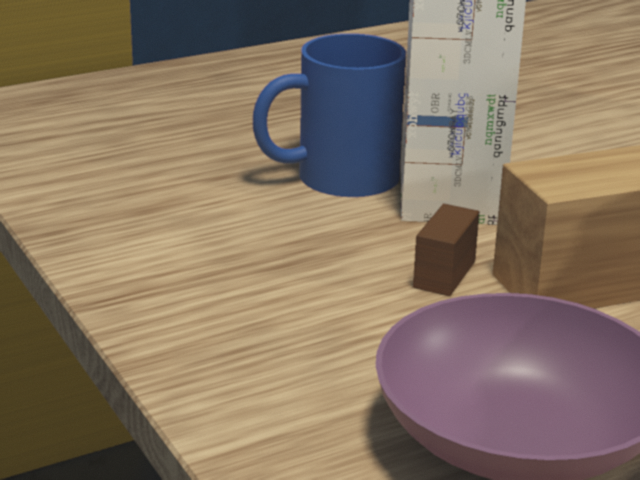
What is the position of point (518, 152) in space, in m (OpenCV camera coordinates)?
(0.144, -0.063, 0.966)

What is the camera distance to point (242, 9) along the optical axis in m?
3.20

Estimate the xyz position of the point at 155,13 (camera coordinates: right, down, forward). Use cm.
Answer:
(-39.4, -54.2, 319.3)

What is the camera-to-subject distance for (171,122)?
100.1cm

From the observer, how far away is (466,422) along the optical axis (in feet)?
2.17

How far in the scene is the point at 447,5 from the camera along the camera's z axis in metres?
0.80

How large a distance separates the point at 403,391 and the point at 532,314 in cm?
9.0

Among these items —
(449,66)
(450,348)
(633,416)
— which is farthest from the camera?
(449,66)

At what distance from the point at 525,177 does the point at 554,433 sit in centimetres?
16.2

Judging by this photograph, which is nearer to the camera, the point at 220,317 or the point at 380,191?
the point at 220,317

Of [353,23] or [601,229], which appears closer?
[601,229]

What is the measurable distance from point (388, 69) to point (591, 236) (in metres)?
0.19

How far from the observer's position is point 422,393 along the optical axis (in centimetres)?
67.1

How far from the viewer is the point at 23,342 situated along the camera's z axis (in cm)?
182.0

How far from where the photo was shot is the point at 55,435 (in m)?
1.91

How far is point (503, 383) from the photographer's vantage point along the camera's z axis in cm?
69.2

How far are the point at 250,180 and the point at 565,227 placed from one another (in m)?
0.26

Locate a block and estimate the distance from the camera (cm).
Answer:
[445,249], 76.6 cm
